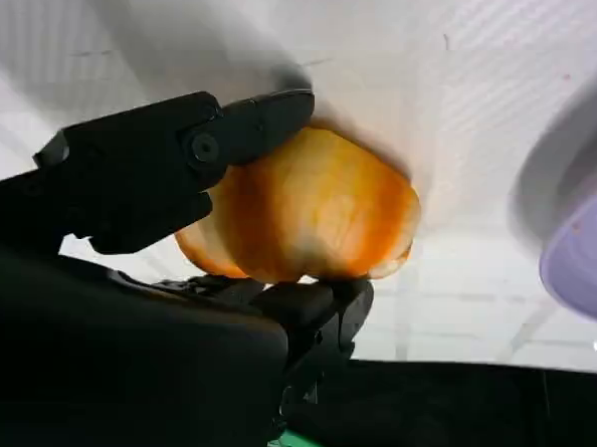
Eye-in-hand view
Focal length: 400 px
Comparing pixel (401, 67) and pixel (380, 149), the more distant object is pixel (380, 149).
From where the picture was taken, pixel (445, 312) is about 283 millimetres away.
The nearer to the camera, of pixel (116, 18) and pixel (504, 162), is pixel (116, 18).
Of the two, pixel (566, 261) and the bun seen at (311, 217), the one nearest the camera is the bun seen at (311, 217).
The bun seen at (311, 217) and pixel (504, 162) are 82 millimetres apart.
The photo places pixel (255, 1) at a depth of 110 millimetres.
